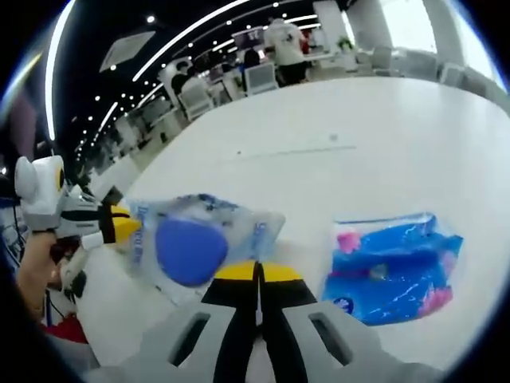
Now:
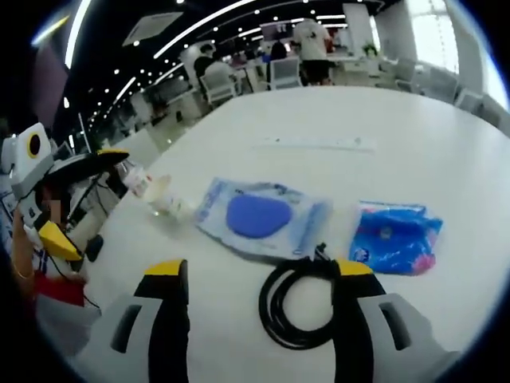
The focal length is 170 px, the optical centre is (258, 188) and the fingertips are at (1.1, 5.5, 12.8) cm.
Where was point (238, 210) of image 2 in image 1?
[167, 244]
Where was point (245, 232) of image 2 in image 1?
[180, 279]
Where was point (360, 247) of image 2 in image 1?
[339, 296]
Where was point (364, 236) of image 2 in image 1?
[344, 278]
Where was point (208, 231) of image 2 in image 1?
[149, 278]
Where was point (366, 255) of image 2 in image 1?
[349, 307]
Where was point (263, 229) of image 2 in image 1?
[198, 272]
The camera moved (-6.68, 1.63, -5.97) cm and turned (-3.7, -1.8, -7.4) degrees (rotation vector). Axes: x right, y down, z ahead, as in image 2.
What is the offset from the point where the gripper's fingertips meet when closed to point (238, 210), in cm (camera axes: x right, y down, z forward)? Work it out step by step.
In image 1: (167, 244)
Lens distortion: too large to triangulate
Depth: about 26.9 cm
Right of the camera = (x - centre x) * depth / focal length = (238 - 258) * 26.9 / 170 = -3.2 cm
Down from the camera = (y - centre y) * depth / focal length = (210 - 188) * 26.9 / 170 = 3.5 cm
From the fingertips = (right, down, depth) - fingertips = (-3.2, 3.5, 26.9) - (1.1, 5.5, 12.8) = (-4.3, -2.0, 14.1) cm
If I closed now, would that point be between the fingertips? no
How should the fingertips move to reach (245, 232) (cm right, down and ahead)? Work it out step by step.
In image 1: (180, 279)
Lens distortion: too large to triangulate
Depth: about 23.4 cm
Right of the camera: about -1.8 cm
Down from the camera: about 6.3 cm
From the fingertips = (right, down, depth) - fingertips = (-1.8, 6.3, 23.4) - (1.1, 5.5, 12.8) = (-2.9, 0.8, 10.6) cm
If I closed now, would that point be between the fingertips? no
